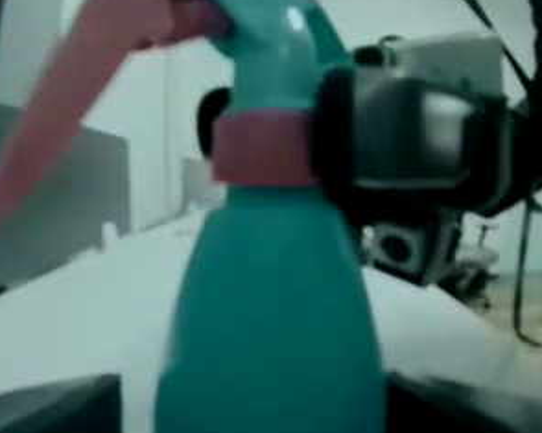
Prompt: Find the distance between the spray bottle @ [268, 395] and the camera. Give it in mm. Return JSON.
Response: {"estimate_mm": 48}

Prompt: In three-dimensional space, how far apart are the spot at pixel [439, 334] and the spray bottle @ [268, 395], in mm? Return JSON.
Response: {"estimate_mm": 255}

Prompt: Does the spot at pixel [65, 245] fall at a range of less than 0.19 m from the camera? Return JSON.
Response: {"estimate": false}

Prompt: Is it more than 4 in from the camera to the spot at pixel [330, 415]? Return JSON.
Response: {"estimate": false}

